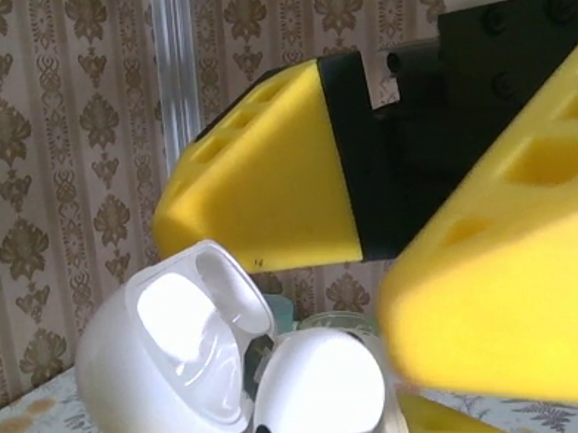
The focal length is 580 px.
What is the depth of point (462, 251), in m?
0.068
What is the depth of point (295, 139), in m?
0.146
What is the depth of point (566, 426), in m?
0.546
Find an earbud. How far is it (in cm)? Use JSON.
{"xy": [323, 391], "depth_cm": 6.4}
